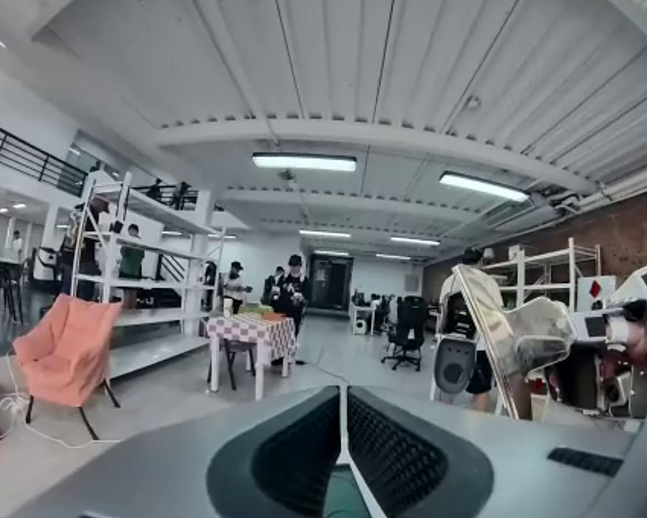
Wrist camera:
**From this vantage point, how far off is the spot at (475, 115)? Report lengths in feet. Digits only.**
5.6

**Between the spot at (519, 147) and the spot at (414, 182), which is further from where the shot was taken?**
spot at (414, 182)

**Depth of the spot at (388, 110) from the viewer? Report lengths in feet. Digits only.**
6.4

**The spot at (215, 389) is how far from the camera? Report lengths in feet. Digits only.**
6.7

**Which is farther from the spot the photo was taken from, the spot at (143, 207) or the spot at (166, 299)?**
spot at (166, 299)

